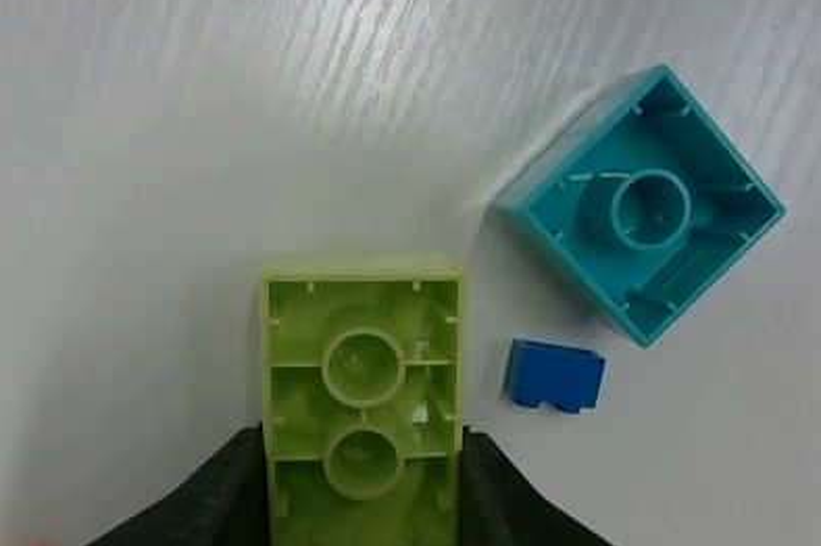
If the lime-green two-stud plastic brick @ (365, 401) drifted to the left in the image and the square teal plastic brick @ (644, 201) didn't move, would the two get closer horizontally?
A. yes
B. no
B. no
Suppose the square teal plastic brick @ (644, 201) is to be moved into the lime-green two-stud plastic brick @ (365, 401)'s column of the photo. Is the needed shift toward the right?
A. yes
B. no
B. no
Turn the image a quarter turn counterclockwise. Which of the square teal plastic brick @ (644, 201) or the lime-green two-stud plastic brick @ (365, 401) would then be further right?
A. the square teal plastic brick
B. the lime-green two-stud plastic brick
B. the lime-green two-stud plastic brick
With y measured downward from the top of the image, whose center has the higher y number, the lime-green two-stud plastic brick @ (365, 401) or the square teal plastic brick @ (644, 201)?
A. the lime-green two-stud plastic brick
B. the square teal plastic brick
A. the lime-green two-stud plastic brick
